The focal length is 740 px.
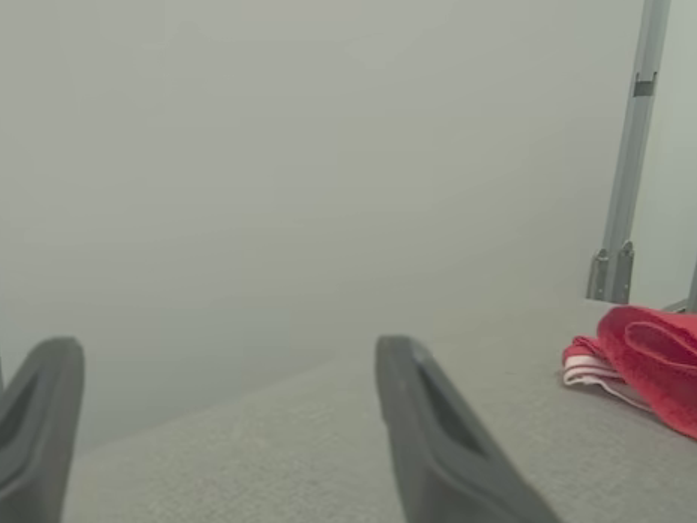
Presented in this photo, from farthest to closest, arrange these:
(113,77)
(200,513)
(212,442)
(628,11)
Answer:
1. (628,11)
2. (113,77)
3. (212,442)
4. (200,513)

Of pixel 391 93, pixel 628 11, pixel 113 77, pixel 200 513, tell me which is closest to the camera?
pixel 200 513

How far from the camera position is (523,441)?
1.200 ft

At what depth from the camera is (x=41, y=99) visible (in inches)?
21.60

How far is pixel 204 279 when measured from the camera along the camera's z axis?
69.3 cm

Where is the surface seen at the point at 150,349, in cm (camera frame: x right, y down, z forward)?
(-18.4, 8.3, 66.7)

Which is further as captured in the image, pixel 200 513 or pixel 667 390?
pixel 667 390

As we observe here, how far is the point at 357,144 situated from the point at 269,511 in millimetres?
543

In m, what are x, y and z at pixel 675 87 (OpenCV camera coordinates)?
(0.471, -0.251, 1.159)

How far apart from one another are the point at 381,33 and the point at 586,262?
0.56 meters

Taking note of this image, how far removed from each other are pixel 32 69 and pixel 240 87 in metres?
0.20

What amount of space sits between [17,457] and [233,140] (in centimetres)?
62.8

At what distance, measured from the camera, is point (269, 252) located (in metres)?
0.74

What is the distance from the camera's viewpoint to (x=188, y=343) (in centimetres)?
69.5

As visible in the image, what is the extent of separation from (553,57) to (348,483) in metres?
0.80

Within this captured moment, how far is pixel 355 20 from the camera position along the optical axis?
0.75m

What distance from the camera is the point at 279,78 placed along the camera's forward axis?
70.1 centimetres

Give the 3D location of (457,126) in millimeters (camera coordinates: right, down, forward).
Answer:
(124, -155, 892)

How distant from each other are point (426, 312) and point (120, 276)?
426 mm

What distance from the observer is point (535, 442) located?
0.36 m

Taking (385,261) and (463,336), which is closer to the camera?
(463,336)

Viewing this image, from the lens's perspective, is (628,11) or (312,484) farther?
(628,11)

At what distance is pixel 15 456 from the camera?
0.07 meters
